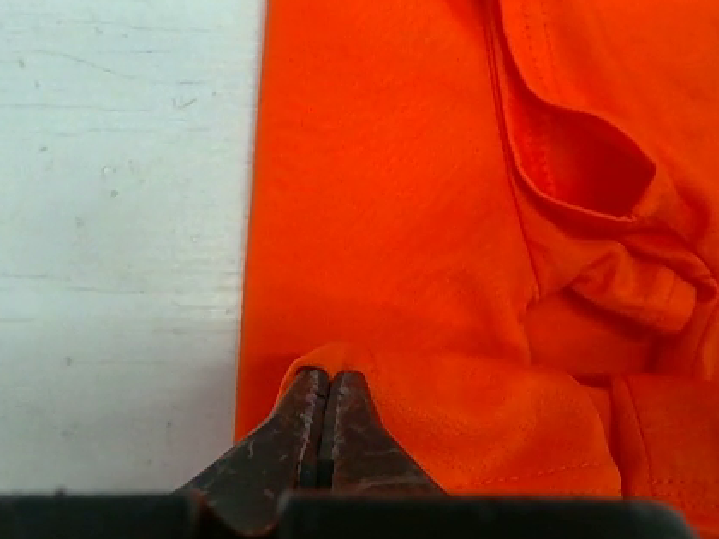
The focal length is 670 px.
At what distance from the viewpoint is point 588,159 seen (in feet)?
0.732

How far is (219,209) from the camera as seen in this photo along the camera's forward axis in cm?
21.4

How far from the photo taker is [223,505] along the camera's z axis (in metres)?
0.074

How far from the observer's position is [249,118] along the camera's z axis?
0.720 feet

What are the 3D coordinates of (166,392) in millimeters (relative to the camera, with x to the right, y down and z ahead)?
(-59, 38, 205)

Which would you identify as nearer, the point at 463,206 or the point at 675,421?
the point at 675,421

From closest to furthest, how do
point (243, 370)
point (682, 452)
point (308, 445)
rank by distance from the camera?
point (308, 445)
point (682, 452)
point (243, 370)

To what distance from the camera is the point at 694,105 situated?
0.761ft

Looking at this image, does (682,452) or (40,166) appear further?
(40,166)

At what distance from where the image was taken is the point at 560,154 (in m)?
0.224

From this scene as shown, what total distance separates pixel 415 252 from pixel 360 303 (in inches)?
0.96

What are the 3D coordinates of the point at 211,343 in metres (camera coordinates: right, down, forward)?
(-0.046, 0.023, 0.209)

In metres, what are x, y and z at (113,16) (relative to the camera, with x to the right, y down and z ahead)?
(-0.078, -0.080, 0.218)

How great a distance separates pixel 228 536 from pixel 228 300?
6.81 inches

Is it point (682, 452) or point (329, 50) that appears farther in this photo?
point (329, 50)

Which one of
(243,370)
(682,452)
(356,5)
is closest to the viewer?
(682,452)

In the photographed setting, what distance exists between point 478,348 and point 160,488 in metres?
0.108

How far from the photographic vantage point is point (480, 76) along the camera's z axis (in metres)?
0.230

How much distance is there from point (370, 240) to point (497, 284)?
0.043 m

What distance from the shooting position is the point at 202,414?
0.205 meters

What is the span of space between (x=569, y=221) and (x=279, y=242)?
0.093 metres

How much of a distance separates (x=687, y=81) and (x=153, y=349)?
199 mm

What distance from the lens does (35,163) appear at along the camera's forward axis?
209mm
